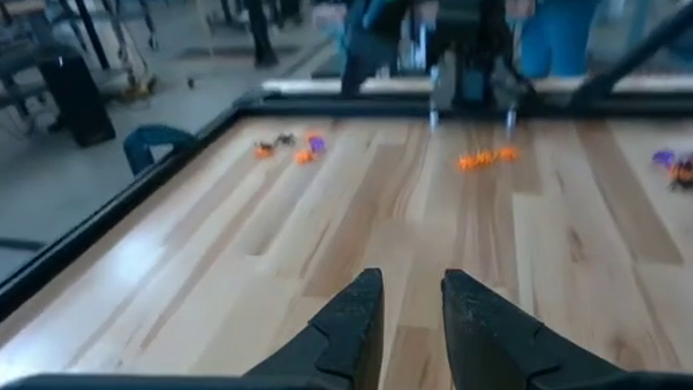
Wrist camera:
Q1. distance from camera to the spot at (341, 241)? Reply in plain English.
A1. Approximately 40.9 cm.

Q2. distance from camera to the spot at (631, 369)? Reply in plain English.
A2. Approximately 25.7 cm.

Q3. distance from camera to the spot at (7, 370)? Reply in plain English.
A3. Approximately 32.4 cm.

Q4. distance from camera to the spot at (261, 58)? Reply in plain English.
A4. Approximately 467.6 cm.

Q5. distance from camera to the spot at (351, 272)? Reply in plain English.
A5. Approximately 37.1 cm.

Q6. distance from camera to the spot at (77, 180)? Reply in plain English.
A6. Approximately 274.5 cm.

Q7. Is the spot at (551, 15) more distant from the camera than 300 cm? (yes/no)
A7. No.

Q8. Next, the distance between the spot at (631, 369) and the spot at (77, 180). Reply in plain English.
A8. roughly 307.8 cm

